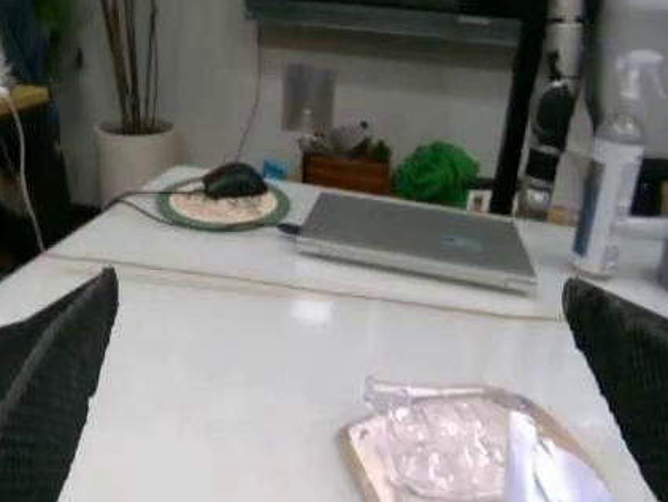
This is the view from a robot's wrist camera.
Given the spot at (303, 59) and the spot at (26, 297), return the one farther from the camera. the spot at (303, 59)
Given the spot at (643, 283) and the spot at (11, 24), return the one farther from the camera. the spot at (11, 24)
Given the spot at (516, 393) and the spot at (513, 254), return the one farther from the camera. the spot at (513, 254)
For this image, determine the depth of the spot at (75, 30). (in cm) approximately 269.7 cm
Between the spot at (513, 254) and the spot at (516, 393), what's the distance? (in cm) approximately 24.2 cm
